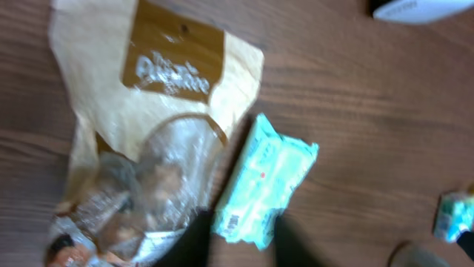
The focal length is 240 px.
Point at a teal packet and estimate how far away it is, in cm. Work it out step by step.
Position in the image: (277, 159)
Endpoints: (229, 242), (287, 137)
Size in pixels = √((287 − 229)² + (242 − 137)²) = 120 px
Physical size ≈ 12.2 cm
Depth = focal length × physical size / size in pixels = 240 × 12.2 / 120 = 24.4 cm
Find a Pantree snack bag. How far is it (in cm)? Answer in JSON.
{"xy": [161, 74], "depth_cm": 16.2}
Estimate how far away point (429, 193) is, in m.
0.380
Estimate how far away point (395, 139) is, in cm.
32.2
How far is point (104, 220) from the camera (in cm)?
18.0
